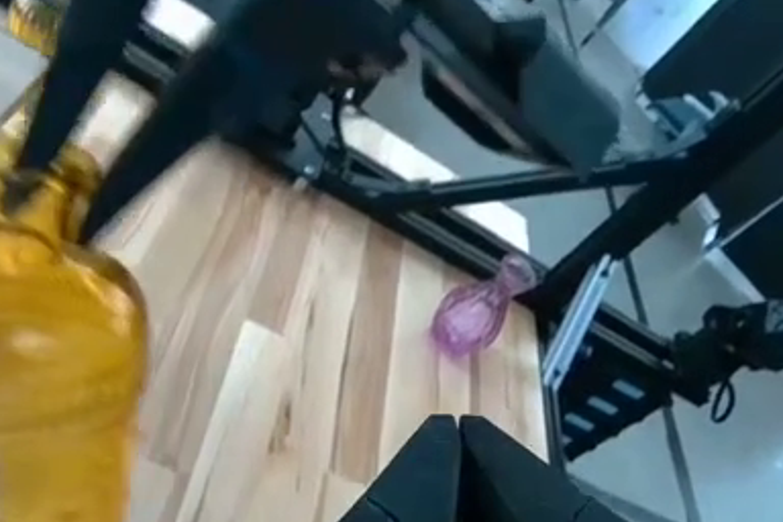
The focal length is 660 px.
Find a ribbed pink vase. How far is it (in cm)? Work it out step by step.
Pixel: (474, 304)
Endpoints: (439, 348), (527, 260)
Size in pixels = √((527 − 439)² + (348 − 260)²) = 124 px
Real size ≈ 11.9 cm
Depth = focal length × real size / size in pixels = 660 × 11.9 / 124 = 63.3 cm
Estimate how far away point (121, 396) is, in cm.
15.4
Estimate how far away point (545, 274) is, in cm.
75.6
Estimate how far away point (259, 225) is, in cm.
59.4
